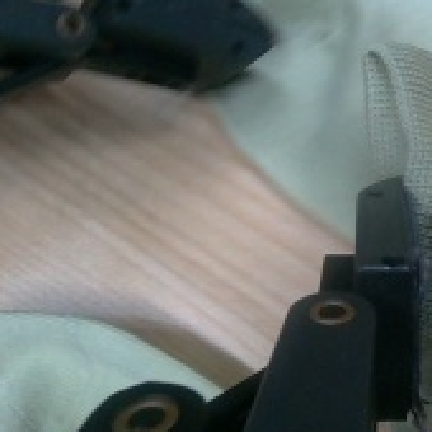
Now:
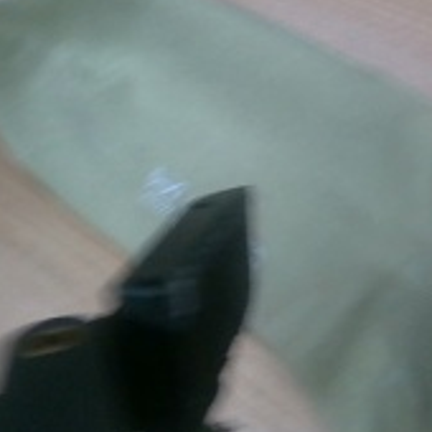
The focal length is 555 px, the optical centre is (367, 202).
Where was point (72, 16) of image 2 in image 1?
[308, 29]
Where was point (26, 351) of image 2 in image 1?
on the gripper
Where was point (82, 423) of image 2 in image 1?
on the gripper
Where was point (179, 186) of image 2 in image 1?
out of view
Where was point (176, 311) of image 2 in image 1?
on the gripper
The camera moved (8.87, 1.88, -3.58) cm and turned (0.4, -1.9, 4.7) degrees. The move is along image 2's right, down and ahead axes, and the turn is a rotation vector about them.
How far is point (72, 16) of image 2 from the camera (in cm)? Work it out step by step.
Same point in image 1: (308, 29)
Lens distortion: small
With the camera's turn undone = (308, 29) rotated by (-0.4, 1.9, -4.7) degrees = (313, 38)
Parallax in x = 313 - 72 = 241 px
Pixels from centre = 313 - 367 = -54 px
Depth = (focal length * move right - pixels from centre * move ahead) / parallax = (555 * 8.87 - (-54) * (-3.58)) / 241 = (4922.85 - 193.32) / 241 = 4729.53 / 241 = 19.6 cm
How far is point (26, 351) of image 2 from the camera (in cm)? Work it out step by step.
Same point in image 1: it moves with the camera, so can't triangulate
Estimated depth: about 6.3 cm
